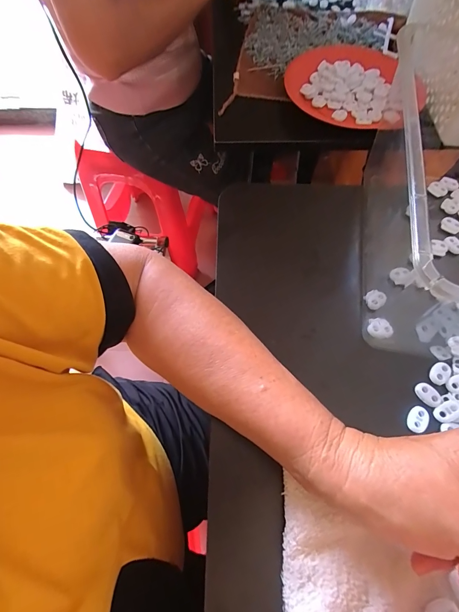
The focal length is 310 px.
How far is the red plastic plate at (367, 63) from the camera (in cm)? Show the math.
Endpoints: (283, 76), (426, 100)
Physical size ≈ 22.4 cm
Size in pixels = sqrt((426 - 283)^2 + (100 - 76)^2) = 145 px
Distance from the camera = focal length * physical size / size in pixels = 310 * 22.4 / 145 = 47.9 cm
